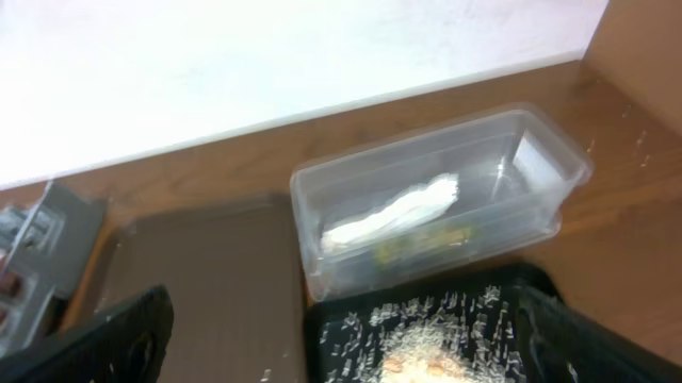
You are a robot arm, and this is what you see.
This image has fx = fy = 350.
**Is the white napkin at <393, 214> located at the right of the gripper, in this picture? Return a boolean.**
True

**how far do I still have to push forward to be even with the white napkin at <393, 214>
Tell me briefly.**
Around 33.8 cm to go.

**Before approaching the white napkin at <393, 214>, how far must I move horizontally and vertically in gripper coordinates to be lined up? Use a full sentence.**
It's 7.3 cm right and 15.2 cm down in the gripper's frame.

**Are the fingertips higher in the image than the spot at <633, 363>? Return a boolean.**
True.

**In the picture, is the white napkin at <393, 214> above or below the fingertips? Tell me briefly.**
In the picture, the white napkin at <393, 214> is above the fingertips.

